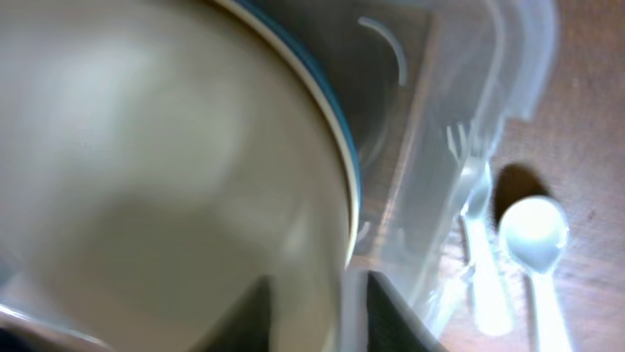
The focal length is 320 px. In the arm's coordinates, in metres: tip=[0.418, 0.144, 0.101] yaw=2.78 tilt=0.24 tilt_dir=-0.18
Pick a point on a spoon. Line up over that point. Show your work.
Spoon: at (532, 225)
Spot straight below the gripper: (353, 152)
Error right in the image ~ 0.106 m
Error up in the image ~ -0.034 m
Image right, in the arm's axes = (cos(yaw), sin(yaw)) = (cos(2.78), sin(2.78)) = (-0.935, 0.354)
Image up, in the arm's axes = (-sin(yaw), cos(yaw)) = (-0.354, -0.935)
Move = error right * image right + error up * image up = 0.106 * (-0.935, 0.354) + (-0.034) * (-0.354, -0.935) = (-0.087, 0.069) m
Goal = tip + move = (0.418, 0.144) + (-0.087, 0.069) = (0.331, 0.213) m
Distance to move = sqrt((-0.087)**2 + 0.069**2) = 0.111 m
Lined up before the move (within 0.02 m)? 0.111 >= 0.02, so no
